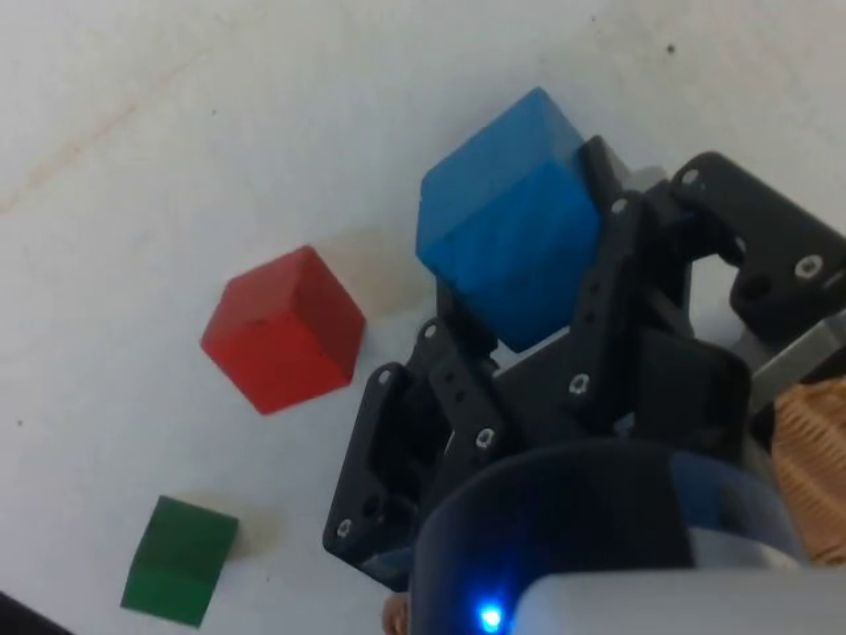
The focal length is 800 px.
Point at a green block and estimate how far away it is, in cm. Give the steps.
Location: (187, 543)
Opposite edges: (138, 549), (218, 575)
Apparent size = √((218 - 138)² + (575 - 549)²) = 84 px
Physical size ≈ 4.7 cm
Depth = focal length · physical size / apparent size = 800 · 4.7 / 84 = 44.8 cm
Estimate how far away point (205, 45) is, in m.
0.314
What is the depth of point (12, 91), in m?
0.333
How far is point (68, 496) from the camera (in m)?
0.498
